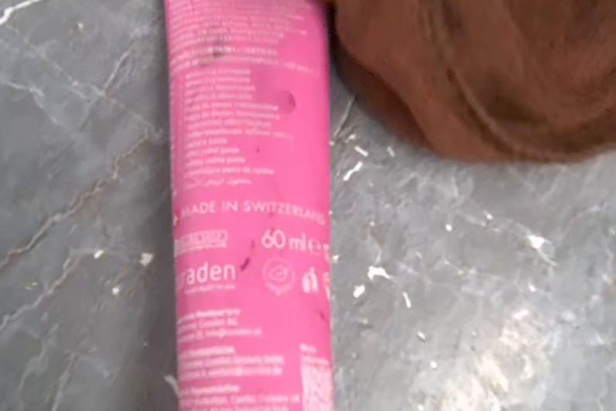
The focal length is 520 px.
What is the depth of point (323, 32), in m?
0.128
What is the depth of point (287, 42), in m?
0.119
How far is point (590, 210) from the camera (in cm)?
13.6
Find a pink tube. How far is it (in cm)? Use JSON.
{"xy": [246, 28], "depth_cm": 11.9}
